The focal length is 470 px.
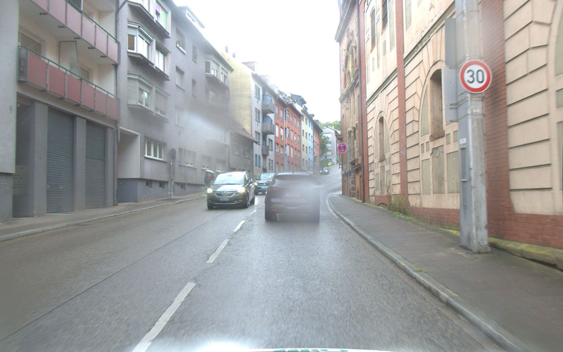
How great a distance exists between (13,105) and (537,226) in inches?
609

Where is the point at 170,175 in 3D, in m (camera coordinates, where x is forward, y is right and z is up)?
(32.57, -7.94, -0.13)

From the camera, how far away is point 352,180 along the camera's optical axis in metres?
28.2

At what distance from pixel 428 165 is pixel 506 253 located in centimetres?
556

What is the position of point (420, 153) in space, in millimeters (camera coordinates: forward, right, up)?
(14133, 4027, 560)

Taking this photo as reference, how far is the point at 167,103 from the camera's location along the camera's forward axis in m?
31.1

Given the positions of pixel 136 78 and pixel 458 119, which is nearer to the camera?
pixel 458 119

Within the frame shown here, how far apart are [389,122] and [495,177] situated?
9229 mm

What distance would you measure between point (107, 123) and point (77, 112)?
3.17 metres

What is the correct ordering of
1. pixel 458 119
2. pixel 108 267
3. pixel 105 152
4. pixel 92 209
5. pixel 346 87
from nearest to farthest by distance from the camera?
1. pixel 108 267
2. pixel 458 119
3. pixel 92 209
4. pixel 105 152
5. pixel 346 87

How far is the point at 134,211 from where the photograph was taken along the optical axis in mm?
21265

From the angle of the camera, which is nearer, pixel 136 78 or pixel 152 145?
pixel 136 78

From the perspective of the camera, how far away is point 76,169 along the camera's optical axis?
20.2 m

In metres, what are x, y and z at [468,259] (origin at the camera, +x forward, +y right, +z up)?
(8.28, 3.19, -1.44)

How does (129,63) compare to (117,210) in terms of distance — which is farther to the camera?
(129,63)

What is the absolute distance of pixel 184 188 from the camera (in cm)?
3626

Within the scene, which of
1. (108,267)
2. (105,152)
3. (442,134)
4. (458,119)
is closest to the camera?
(108,267)

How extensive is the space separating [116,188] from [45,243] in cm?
1260

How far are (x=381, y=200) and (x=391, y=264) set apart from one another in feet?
38.2

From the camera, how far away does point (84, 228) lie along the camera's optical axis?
1455 cm

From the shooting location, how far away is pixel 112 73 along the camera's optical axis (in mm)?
24258

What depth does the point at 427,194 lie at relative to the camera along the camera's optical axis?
44.8 ft

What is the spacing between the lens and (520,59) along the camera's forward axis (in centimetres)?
825
